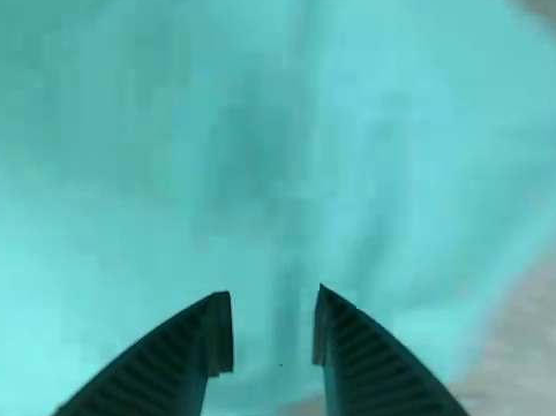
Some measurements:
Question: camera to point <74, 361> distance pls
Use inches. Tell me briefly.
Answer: The camera is 7.1 inches from point <74, 361>.

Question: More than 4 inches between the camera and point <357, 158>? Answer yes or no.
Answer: yes

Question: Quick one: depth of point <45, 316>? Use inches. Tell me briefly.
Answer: It's 6.8 inches away.

